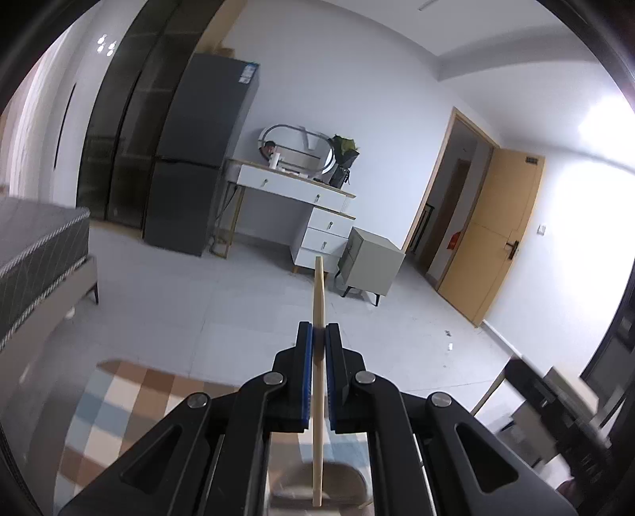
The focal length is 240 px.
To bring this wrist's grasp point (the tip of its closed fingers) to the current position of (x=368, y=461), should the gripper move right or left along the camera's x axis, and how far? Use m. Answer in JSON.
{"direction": "right", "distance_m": 0.099}

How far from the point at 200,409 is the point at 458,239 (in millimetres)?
3269

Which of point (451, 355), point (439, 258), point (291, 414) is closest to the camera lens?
point (291, 414)

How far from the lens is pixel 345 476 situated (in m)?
0.196

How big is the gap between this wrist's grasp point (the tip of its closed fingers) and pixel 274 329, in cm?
114.5

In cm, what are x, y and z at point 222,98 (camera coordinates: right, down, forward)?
(-58.6, -106.5, 115.8)

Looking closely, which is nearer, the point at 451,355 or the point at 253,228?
the point at 451,355

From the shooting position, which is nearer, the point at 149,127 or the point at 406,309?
the point at 149,127

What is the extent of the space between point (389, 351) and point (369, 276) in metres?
0.600

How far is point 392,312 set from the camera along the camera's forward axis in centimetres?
189.8

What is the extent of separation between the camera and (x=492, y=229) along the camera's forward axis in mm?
2213

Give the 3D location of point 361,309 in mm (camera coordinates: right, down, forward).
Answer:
(325, 286, 1755)

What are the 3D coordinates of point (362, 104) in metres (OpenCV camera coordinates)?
(0.399, -1.461, 1.767)

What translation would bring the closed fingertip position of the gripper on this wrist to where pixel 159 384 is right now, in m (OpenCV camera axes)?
(-0.297, 0.179, 0.225)

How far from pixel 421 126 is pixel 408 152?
12.95 inches

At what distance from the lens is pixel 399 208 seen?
227.5 cm

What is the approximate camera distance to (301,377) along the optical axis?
80mm

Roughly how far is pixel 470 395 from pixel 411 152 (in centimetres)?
211.2

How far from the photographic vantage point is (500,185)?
211.2 centimetres

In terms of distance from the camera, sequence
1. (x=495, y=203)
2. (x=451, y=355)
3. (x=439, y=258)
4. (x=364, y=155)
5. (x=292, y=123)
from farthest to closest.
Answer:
(x=439, y=258) → (x=495, y=203) → (x=364, y=155) → (x=292, y=123) → (x=451, y=355)

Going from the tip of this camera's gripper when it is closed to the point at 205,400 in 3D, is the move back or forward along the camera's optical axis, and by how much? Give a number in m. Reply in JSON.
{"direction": "back", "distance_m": 0.066}

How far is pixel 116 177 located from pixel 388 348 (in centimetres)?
224.5

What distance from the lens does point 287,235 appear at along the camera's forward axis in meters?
2.231

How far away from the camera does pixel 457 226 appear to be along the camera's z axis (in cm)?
289.4

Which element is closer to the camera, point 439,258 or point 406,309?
point 406,309

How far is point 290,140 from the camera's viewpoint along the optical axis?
70.88 inches

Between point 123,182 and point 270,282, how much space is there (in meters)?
1.374
